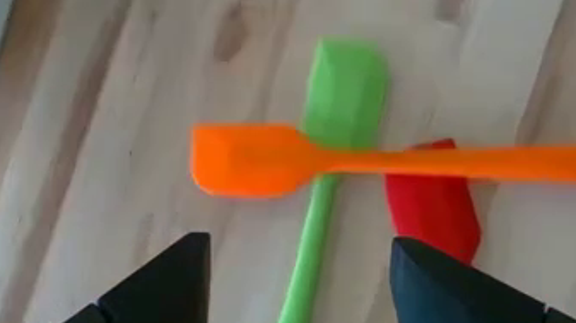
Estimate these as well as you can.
Could you work out how far sideways the hand has to go to line up with the green spatula at (315, 226), in inches? Tell me briefly.
About 1 in to the right, I think.
Is the orange spatula at (397, 163) sitting left or right of the fingertips? Answer in a sentence.
For the orange spatula at (397, 163), it's right.
What is the projected distance from the fingertips to the orange spatula at (397, 163) along the approach direction, in inches? Tell me briefly.
Roughly 6 in ahead of the tips.
If the hand keeps moving straight where it points, how far until the fingertips are level with the green spatula at (315, 226), in inches? Answer in a sentence.
It's 6 in.
